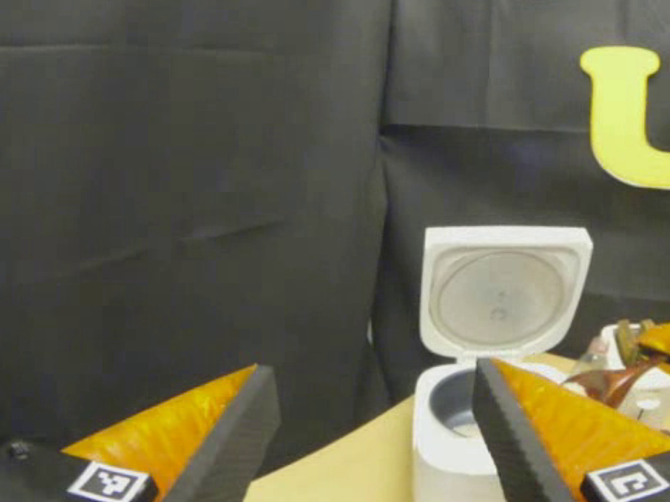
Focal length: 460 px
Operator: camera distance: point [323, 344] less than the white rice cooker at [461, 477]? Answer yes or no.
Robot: No
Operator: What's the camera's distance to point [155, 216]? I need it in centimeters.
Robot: 81.5 centimeters
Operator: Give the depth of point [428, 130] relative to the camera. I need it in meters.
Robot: 1.137 meters
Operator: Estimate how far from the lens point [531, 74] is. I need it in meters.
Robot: 0.931 meters
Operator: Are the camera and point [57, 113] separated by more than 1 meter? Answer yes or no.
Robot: No
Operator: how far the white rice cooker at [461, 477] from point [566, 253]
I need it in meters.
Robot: 0.402 meters
